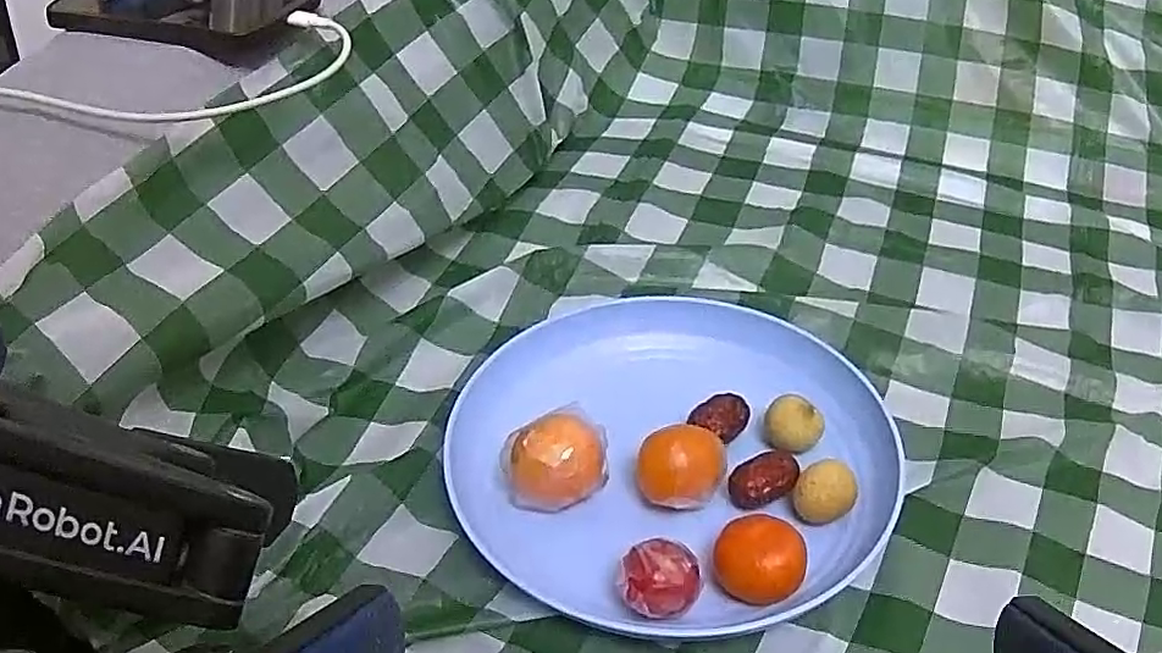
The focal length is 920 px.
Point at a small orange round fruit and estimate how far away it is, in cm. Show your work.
Pixel: (758, 549)
Endpoints: (717, 538), (802, 581)
Span in pixels = sqrt((802 - 717)**2 + (581 - 538)**2) = 95 px
Real span ~ 3.8 cm
Distance from the camera = focal length * real span / span in pixels = 920 * 3.8 / 95 = 36.8 cm
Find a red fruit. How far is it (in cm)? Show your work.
Pixel: (657, 571)
Endpoints: (619, 579), (702, 579)
Span in pixels = 702 - 619 = 83 px
Real span ~ 3.1 cm
Distance from the camera = focal length * real span / span in pixels = 920 * 3.1 / 83 = 34.4 cm
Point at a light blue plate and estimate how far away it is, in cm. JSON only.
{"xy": [636, 363], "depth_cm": 45.4}
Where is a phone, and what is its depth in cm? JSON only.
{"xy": [209, 10], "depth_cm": 39.7}
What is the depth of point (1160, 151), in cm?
61.4
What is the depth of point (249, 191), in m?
0.393
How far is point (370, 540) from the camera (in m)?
0.359
